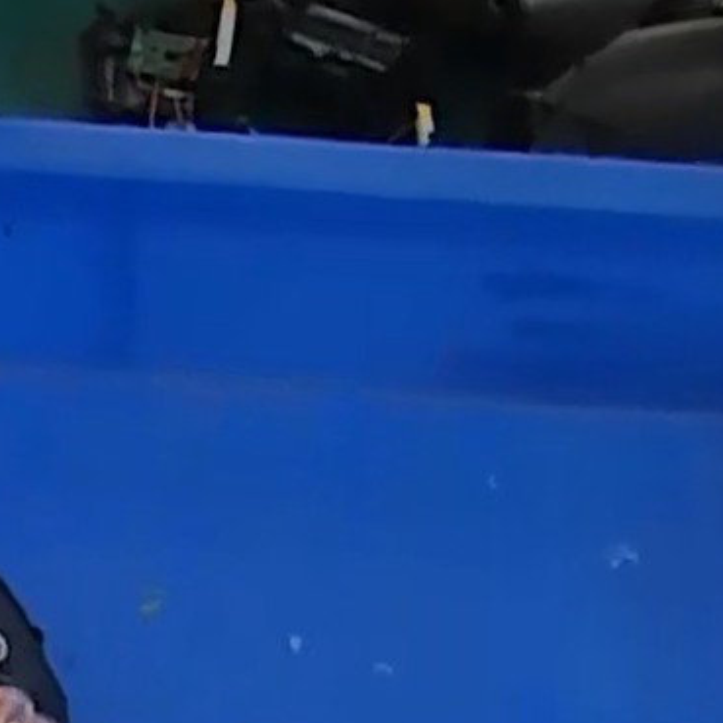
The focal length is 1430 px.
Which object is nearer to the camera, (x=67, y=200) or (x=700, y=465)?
(x=67, y=200)

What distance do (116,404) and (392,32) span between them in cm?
15.7

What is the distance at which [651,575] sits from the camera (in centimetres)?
36.9

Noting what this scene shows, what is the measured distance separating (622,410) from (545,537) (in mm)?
39

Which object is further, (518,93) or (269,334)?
(518,93)

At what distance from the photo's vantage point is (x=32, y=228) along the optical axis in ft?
1.107

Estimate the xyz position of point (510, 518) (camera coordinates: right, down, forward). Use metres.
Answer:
(0.038, 0.040, 0.375)

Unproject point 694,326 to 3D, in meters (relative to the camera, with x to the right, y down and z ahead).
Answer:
(0.082, -0.009, 0.361)

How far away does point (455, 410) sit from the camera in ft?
1.242

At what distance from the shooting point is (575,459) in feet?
1.237

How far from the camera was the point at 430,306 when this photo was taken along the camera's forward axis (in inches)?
13.99

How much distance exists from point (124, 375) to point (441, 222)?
92 mm

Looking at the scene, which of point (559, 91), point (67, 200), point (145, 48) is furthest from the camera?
point (145, 48)

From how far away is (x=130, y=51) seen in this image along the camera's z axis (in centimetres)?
46.0

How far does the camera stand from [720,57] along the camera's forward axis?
39.5 centimetres

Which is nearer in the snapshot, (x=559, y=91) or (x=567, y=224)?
(x=567, y=224)

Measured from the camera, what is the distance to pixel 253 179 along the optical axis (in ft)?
1.090

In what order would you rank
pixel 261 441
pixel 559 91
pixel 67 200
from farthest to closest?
1. pixel 559 91
2. pixel 261 441
3. pixel 67 200

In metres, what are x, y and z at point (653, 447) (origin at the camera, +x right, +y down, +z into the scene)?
(0.075, 0.022, 0.376)

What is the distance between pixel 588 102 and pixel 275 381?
0.400 feet

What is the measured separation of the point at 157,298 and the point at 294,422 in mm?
50

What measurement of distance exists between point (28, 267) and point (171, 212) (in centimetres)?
4.0

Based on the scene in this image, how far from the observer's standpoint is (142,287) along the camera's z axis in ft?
1.147
